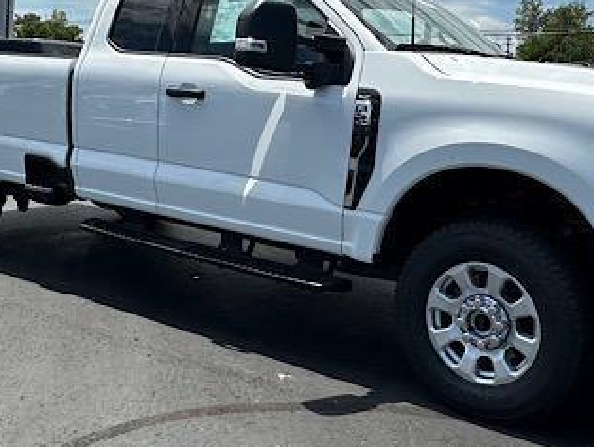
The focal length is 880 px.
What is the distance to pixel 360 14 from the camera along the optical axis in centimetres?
449

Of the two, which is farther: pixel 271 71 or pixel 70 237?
pixel 70 237

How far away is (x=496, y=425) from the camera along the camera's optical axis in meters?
3.88

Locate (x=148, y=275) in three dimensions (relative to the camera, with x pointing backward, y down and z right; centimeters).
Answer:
(-643, 36, -105)

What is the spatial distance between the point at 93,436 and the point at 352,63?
6.68 feet

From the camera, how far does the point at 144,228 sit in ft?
18.9

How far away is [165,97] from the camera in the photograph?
16.6ft

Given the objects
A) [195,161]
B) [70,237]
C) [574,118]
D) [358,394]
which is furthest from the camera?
[70,237]

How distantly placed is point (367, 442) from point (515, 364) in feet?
2.38

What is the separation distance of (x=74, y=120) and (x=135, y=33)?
0.69m

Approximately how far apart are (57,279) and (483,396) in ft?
11.2

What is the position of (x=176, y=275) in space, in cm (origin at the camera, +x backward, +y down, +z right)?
(-645, 36, -85)

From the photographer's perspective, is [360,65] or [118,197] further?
[118,197]

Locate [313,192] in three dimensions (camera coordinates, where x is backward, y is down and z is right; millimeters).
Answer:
(-4434, -159, 81)

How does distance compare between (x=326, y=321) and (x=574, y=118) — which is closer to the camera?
(x=574, y=118)

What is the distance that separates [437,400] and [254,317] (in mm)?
1649

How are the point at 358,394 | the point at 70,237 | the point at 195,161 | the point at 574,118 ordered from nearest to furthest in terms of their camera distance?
the point at 574,118, the point at 358,394, the point at 195,161, the point at 70,237

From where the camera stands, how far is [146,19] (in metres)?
5.37

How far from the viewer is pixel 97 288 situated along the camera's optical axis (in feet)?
19.7

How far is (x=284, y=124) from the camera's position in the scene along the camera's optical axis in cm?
449

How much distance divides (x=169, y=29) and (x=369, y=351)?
7.23ft

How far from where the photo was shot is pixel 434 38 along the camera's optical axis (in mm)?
4692

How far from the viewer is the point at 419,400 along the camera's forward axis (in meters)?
4.16
